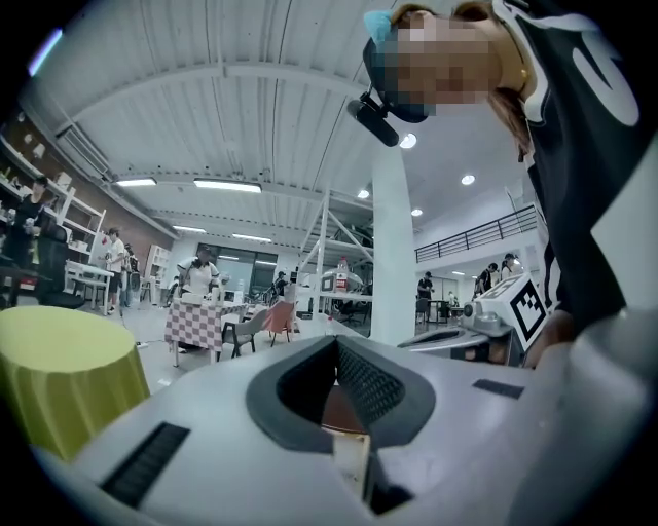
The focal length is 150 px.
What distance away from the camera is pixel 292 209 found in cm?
346.8

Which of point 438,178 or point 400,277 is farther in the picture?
point 438,178

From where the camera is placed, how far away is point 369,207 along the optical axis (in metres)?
1.466

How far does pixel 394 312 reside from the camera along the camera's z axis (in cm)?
103.4

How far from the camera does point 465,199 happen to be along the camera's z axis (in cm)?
534.8

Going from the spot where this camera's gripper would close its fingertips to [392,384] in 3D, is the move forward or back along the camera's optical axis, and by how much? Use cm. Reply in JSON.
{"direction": "back", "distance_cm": 4.8}

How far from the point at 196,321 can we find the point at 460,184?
8012 millimetres

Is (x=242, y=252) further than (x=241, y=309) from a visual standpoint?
Yes

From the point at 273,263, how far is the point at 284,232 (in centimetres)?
116.3

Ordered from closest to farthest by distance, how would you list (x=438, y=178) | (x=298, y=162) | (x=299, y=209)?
(x=298, y=162)
(x=299, y=209)
(x=438, y=178)

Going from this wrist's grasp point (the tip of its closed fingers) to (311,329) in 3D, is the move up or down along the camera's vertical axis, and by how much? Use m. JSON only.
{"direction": "down", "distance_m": 0.700}

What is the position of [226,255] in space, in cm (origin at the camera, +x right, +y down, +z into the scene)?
(-348.0, -18.2, 458.9)

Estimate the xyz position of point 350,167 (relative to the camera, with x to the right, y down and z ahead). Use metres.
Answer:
(0.286, -1.447, 2.199)

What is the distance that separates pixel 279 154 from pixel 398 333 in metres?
2.621

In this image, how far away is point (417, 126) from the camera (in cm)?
298.9

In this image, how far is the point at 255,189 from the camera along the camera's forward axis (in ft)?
7.301

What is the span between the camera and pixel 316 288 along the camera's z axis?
1.118m

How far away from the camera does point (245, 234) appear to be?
14.320ft

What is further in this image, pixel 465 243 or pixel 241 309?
pixel 465 243

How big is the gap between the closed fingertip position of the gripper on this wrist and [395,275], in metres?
1.090

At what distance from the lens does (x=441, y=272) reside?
21.743ft

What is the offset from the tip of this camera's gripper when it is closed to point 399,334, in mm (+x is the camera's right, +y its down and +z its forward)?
(474, 472, 886)

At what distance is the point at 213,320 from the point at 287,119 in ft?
7.738

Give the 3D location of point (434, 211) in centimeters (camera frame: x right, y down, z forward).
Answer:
(499.8, -242.6, 658.8)

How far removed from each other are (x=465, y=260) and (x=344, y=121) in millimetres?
6722

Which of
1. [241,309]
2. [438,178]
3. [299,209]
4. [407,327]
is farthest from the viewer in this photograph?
[438,178]

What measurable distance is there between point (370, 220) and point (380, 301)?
3.181 feet
